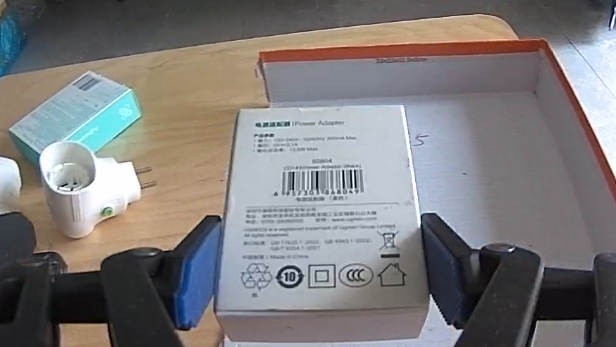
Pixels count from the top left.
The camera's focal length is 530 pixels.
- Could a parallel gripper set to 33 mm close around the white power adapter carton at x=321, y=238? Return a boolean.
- False
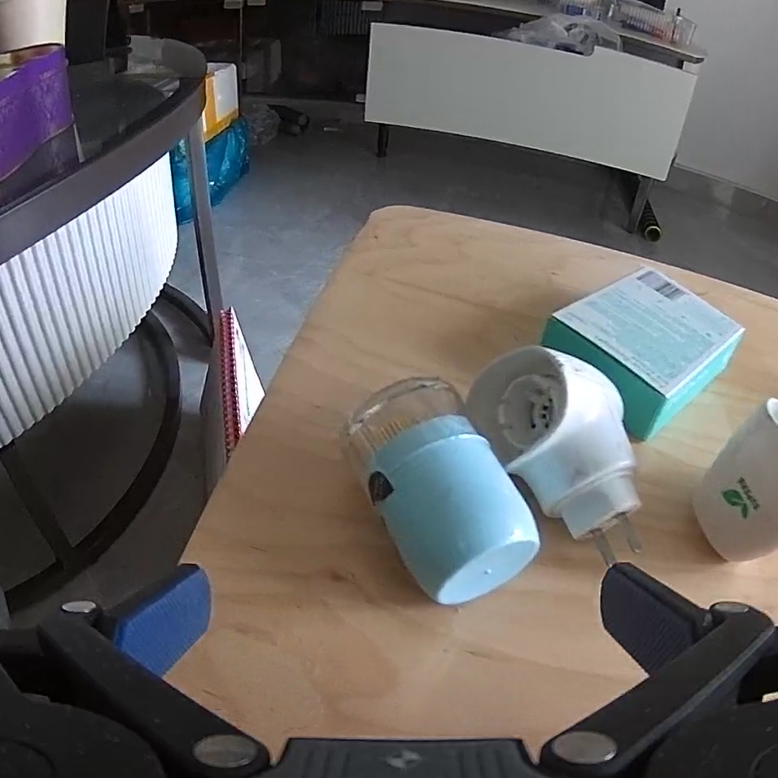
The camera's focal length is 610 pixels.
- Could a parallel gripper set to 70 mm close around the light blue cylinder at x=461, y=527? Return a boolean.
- True
